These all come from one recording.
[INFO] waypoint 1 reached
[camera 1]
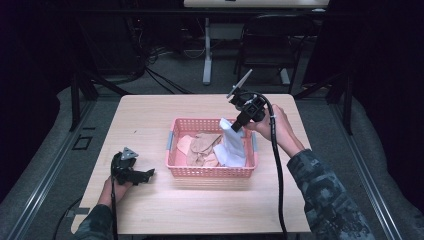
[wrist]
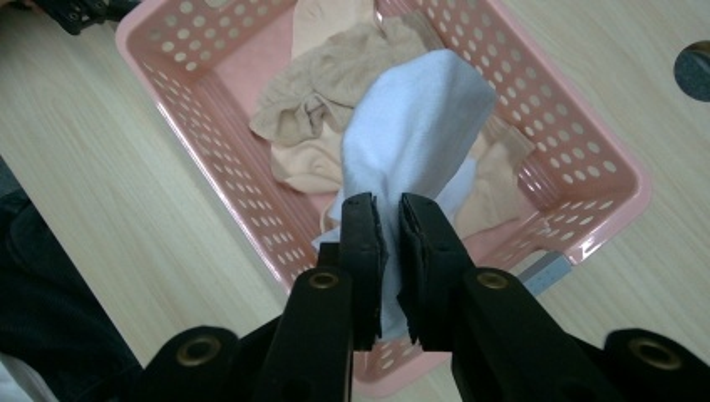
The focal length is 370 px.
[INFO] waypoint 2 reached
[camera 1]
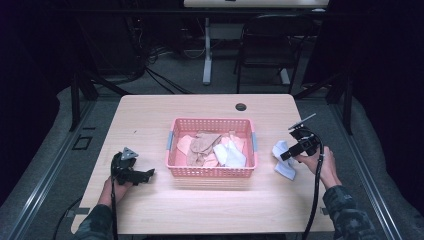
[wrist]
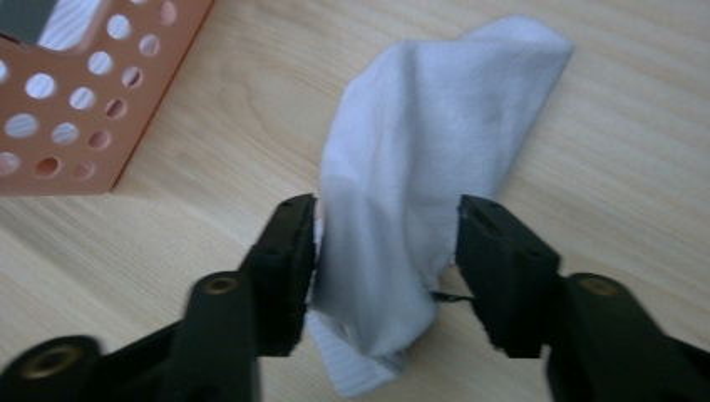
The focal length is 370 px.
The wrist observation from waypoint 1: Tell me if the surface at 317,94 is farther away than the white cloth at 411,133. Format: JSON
{"result": true}
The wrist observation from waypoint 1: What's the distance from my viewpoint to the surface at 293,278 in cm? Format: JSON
{"result_cm": 23.2}
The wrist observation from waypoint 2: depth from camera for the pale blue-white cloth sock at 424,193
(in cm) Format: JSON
{"result_cm": 11.6}
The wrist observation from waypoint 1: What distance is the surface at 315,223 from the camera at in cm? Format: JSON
{"result_cm": 30.0}
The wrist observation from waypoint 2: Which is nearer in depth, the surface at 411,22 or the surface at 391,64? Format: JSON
{"result": "surface at 391,64"}
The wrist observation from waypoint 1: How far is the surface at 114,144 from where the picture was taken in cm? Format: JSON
{"result_cm": 32.4}
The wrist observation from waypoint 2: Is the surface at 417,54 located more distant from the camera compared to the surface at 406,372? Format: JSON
{"result": false}
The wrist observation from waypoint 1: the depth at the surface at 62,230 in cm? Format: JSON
{"result_cm": 32.3}
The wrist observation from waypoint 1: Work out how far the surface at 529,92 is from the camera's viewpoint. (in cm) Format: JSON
{"result_cm": 24.1}
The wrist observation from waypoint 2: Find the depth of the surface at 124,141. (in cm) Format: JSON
{"result_cm": 16.4}
